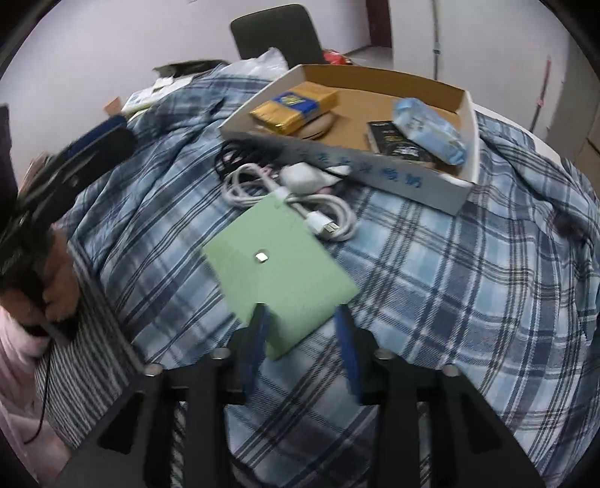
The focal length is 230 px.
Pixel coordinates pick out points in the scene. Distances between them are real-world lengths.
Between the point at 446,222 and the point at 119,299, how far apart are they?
0.997 ft

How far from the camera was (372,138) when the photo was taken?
18.1 centimetres

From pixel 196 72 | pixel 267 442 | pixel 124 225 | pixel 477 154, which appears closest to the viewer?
pixel 267 442

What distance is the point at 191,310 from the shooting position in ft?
0.511

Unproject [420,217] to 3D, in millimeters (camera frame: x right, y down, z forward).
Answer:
(94, -26, 160)

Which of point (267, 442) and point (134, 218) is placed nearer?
point (267, 442)

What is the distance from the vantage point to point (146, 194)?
0.248 m

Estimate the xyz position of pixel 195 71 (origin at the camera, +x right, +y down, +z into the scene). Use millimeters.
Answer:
(-262, -456, 408)

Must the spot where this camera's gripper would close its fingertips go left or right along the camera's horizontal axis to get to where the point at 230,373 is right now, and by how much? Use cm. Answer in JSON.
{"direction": "left", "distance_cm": 2.6}

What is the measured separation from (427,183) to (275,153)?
134 millimetres

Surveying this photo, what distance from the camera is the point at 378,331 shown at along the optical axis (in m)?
0.128

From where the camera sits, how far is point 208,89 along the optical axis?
271 millimetres

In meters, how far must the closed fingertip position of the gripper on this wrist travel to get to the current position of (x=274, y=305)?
0.018

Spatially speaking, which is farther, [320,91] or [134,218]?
[134,218]

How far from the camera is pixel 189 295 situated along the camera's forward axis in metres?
0.161

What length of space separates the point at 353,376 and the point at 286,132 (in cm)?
20.3

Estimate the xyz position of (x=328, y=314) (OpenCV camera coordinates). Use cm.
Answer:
(1.8, 3.8, 13.4)

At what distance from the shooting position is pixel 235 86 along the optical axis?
10.96 inches

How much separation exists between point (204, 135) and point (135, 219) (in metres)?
0.154

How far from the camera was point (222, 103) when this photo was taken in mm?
278

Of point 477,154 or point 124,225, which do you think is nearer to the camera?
point 477,154

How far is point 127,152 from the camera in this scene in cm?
8.6

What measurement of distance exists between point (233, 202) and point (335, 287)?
11.3cm

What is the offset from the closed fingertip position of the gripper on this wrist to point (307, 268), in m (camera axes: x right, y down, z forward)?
(0.004, -0.026, 0.011)

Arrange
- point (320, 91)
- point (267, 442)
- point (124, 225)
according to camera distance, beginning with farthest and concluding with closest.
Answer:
point (124, 225) → point (320, 91) → point (267, 442)

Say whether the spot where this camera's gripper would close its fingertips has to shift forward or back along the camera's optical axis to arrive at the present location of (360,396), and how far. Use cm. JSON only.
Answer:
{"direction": "back", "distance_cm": 6.5}

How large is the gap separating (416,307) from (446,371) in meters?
0.071
